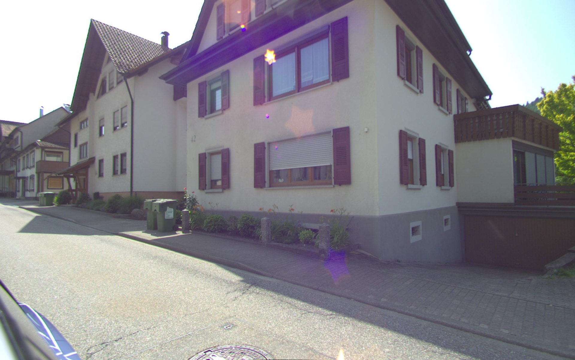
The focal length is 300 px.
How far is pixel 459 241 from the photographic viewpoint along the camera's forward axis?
12.6 m

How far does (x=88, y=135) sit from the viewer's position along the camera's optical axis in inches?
881

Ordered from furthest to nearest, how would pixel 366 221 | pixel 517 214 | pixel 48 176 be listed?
pixel 48 176 > pixel 517 214 > pixel 366 221

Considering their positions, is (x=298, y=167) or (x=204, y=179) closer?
(x=298, y=167)

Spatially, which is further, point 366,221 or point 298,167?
point 298,167

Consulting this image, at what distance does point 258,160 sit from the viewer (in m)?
10.1

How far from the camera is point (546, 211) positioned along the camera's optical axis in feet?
36.7

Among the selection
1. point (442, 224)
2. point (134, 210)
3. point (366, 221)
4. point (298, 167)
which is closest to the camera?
point (366, 221)

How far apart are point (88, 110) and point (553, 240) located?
28263 millimetres

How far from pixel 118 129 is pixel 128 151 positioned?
90.4 inches

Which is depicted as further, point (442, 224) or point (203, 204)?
point (203, 204)

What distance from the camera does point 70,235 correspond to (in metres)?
9.90

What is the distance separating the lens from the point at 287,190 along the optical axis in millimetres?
9205

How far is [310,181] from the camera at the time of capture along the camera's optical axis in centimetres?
881

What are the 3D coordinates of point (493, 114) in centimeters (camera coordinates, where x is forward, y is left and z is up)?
(1228, -867, 256)

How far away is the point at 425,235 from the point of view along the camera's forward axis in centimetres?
944

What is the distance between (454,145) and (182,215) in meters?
11.7

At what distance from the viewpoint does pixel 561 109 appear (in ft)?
59.1

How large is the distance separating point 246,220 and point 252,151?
8.96 ft

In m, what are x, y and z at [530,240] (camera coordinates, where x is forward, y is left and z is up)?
(11.57, -9.59, -2.30)

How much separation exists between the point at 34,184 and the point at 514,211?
1621 inches

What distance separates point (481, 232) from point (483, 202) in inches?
50.1

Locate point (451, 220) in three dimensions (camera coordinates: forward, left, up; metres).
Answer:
(11.91, -6.71, -1.62)
